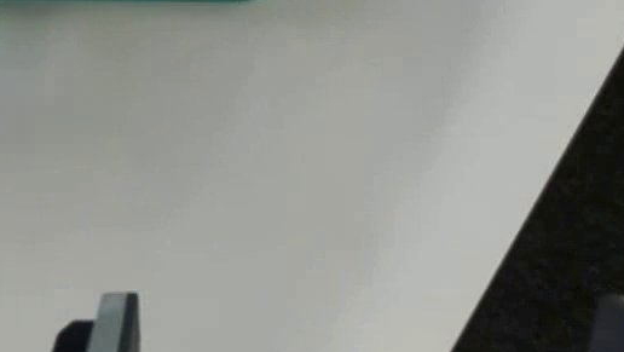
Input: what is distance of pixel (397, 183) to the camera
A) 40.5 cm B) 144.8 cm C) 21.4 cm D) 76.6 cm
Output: C)
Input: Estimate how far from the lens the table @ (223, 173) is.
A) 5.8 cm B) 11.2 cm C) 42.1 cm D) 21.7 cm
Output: D)
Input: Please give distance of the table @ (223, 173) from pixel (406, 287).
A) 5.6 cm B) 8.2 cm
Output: A)
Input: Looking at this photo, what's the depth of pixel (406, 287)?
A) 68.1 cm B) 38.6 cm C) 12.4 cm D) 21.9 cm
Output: D)
